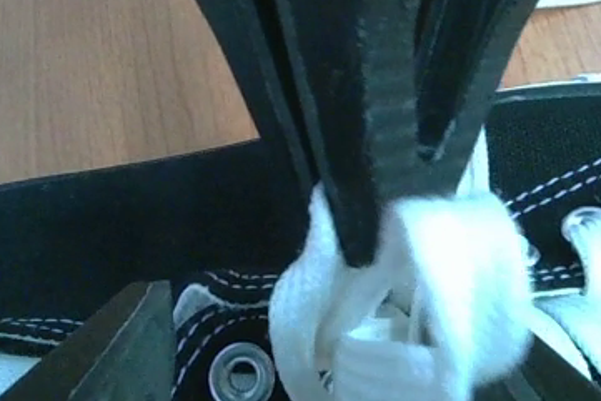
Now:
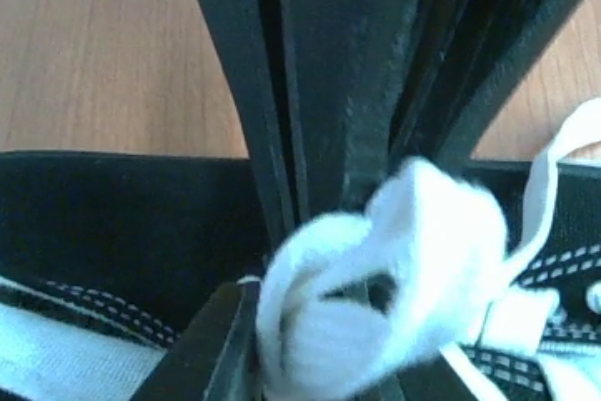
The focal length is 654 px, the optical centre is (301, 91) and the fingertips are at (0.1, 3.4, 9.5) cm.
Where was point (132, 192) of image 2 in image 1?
[82, 211]
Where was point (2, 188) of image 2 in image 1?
out of view
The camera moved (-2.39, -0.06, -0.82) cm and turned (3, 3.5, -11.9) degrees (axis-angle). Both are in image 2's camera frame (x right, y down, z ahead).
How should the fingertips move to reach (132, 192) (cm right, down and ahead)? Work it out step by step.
Same point in image 1: (82, 211)
Lens distortion: small
Corrected for the turn = (82, 211) rotated by (-3, -3.5, 11.9) degrees = (10, 196)
Shift in x = 10 - 132 = -122 px
Pixels from centre = 10 - 301 = -291 px
Depth = (focal length * move right - pixels from centre * move ahead) / shift = (654 * (-2.39) - (-291) * (-0.82)) / (-122) = (-1563.06 - 238.62) / (-122) = -1801.68 / (-122) = 14.8 cm
Right of the camera = (x - centre x) * depth / focal length = (132 - 301) * 14.8 / 654 = -3.8 cm
Down from the camera = (y - centre y) * depth / focal length = (192 - 91) * 14.8 / 654 = 2.3 cm
From the fingertips = (right, down, depth) - fingertips = (-3.8, 2.3, 14.8) - (0.1, 3.4, 9.5) = (-3.9, -1.1, 5.3) cm
Between the fingers? no
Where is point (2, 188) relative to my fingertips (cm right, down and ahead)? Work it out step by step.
Same point in image 1: out of view, so can't triangulate
Estimated depth: about 14.3 cm
Right of the camera = (x - centre x) * depth / focal length = (2 - 301) * 14.3 / 654 = -6.5 cm
Down from the camera = (y - centre y) * depth / focal length = (188 - 91) * 14.3 / 654 = 2.1 cm
From the fingertips = (right, down, depth) - fingertips = (-6.5, 2.1, 14.3) - (0.1, 3.4, 9.5) = (-6.6, -1.3, 4.8) cm
Between the fingers? no
